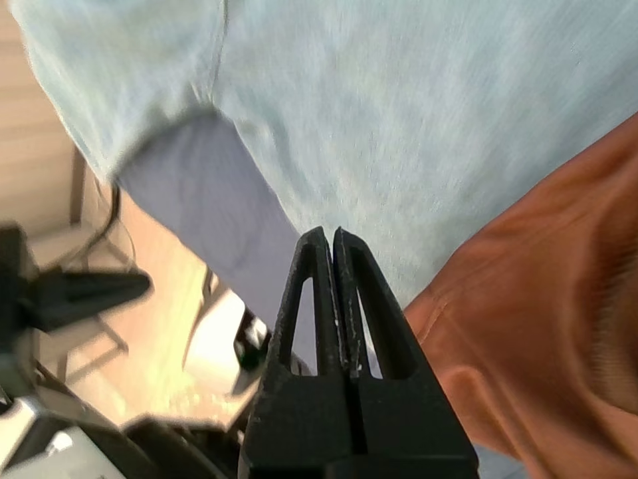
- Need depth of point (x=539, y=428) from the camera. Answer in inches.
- 8.3 inches.
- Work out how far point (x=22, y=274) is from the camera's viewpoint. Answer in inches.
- 10.2 inches.
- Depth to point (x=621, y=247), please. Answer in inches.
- 7.4 inches.
